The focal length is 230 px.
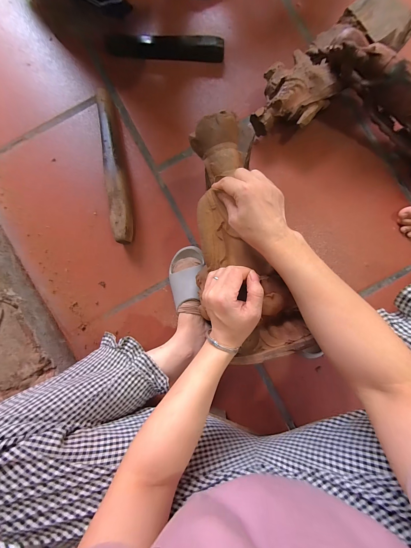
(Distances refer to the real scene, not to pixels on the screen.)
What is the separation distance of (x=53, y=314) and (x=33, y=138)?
0.471m

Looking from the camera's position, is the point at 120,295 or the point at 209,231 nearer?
the point at 209,231

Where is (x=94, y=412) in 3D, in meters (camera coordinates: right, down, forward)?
(-0.171, 0.214, 0.357)

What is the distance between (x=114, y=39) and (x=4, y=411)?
876mm

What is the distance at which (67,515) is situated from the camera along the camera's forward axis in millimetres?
289

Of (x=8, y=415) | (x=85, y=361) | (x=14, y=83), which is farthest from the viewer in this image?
(x=14, y=83)

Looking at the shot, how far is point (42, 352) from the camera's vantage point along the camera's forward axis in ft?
1.616

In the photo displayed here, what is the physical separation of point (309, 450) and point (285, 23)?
3.200ft

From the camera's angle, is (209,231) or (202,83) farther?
(202,83)

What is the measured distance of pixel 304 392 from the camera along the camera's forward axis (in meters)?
0.523

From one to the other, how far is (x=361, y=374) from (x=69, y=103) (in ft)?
2.850

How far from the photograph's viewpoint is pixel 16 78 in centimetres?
63.5

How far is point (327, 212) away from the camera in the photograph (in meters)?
0.564

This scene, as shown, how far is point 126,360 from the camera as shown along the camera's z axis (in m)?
0.423

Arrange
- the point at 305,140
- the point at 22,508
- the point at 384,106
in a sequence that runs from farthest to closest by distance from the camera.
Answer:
the point at 305,140, the point at 384,106, the point at 22,508

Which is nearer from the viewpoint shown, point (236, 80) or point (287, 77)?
point (287, 77)

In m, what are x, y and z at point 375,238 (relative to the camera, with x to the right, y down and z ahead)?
(0.400, -0.084, 0.544)

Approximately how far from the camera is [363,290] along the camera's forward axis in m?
0.550

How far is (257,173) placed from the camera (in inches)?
12.96

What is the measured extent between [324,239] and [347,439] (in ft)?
1.324

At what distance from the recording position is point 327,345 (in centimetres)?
27.6

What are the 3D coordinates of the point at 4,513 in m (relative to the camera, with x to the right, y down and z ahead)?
(-0.238, 0.284, 0.274)

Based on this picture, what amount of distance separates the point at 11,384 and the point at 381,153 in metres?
0.990
